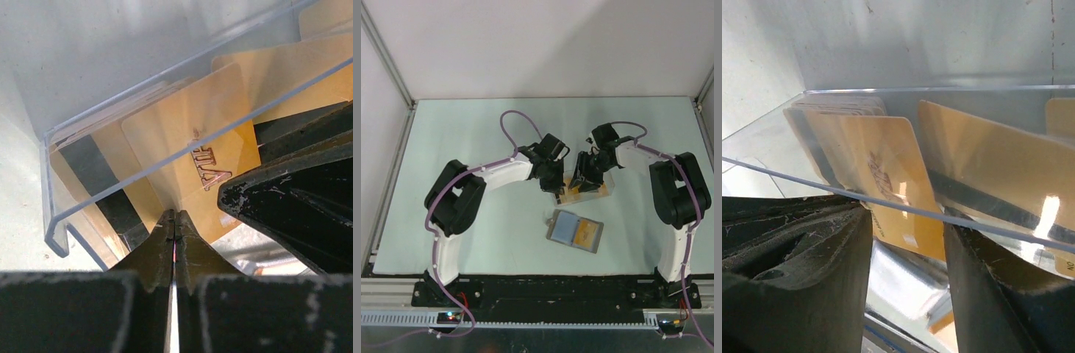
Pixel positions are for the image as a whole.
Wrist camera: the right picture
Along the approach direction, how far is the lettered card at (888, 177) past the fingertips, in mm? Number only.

6

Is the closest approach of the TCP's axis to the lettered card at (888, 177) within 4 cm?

Yes

